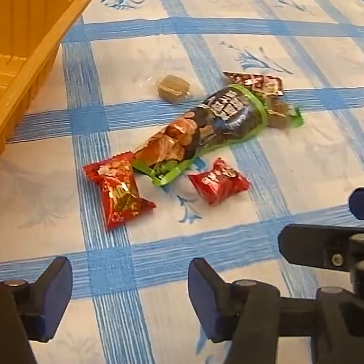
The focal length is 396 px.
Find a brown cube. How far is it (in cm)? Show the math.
Location: (172, 86)
Endpoints: (157, 83), (189, 94)
Size in pixels = √((189 - 157)² + (94 - 83)²) = 34 px
Physical size ≈ 2.6 cm
Distance from the camera = focal length · physical size / size in pixels = 396 · 2.6 / 34 = 30.3 cm
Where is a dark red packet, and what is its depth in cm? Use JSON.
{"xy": [254, 81], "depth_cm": 30.2}
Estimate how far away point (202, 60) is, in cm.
34.0
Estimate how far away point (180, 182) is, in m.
0.258
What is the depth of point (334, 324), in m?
0.072
